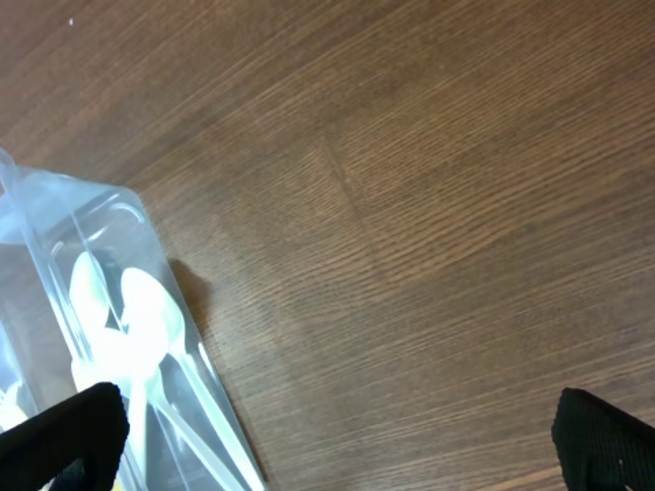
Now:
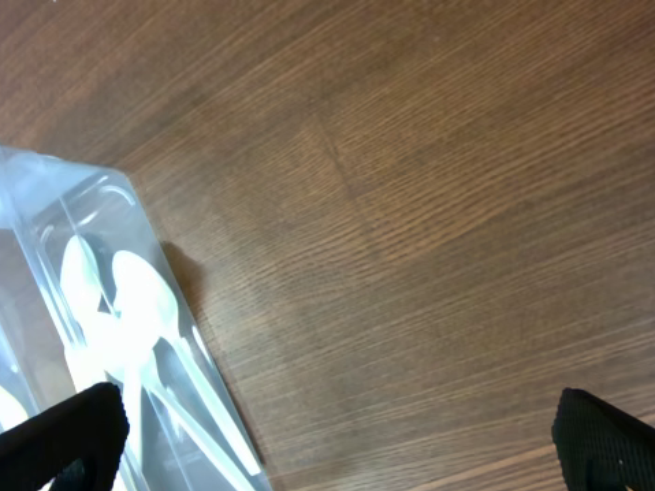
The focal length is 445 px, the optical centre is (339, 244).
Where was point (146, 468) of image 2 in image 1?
[151, 484]
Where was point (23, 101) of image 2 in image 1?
[38, 120]
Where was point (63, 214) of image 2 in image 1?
[74, 230]
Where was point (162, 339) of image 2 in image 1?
[168, 356]
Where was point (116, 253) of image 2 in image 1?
[126, 270]
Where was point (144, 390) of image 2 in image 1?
[149, 405]
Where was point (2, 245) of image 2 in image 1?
[12, 260]
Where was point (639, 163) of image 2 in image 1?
[640, 189]
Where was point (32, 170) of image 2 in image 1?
[46, 188]
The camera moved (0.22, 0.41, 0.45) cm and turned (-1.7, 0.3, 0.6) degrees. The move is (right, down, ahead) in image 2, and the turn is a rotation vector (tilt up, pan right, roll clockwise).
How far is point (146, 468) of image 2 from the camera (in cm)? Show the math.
Same point in image 1: (151, 484)
Lens distortion: small
Without the rotation = (151, 484) rotated by (1.7, -0.3, -0.6) degrees = (154, 470)
Parallax in x = 154 - 146 = 8 px, too small to triangulate
Estimated depth: about 31.4 cm
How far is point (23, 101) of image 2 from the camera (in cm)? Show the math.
Same point in image 1: (38, 120)
Lens distortion: small
Without the rotation = (38, 120) rotated by (1.7, -0.3, -0.6) degrees = (31, 108)
Parallax in x = 31 - 23 = 8 px, too small to triangulate
Estimated depth: about 33.1 cm
